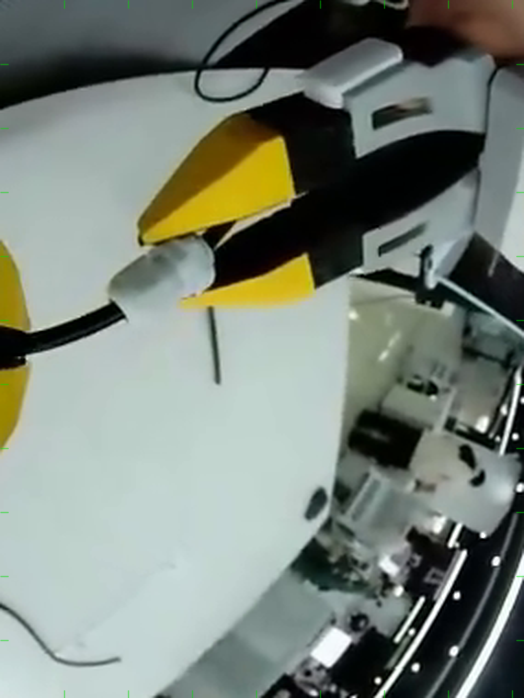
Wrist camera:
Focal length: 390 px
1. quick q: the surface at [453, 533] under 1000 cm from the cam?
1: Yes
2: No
1
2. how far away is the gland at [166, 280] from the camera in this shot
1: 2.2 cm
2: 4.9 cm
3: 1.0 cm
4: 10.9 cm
4
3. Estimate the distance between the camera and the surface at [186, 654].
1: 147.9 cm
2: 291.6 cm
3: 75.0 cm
3
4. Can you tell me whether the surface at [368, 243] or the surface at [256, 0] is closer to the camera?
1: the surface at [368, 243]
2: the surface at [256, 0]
1
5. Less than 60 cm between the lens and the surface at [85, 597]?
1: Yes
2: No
1
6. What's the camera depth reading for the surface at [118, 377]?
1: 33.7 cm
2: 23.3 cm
1
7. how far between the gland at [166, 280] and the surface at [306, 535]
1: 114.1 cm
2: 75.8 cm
1
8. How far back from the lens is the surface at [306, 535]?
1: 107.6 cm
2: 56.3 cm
1
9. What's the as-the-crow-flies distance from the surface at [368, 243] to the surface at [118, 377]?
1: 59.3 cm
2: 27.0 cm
2
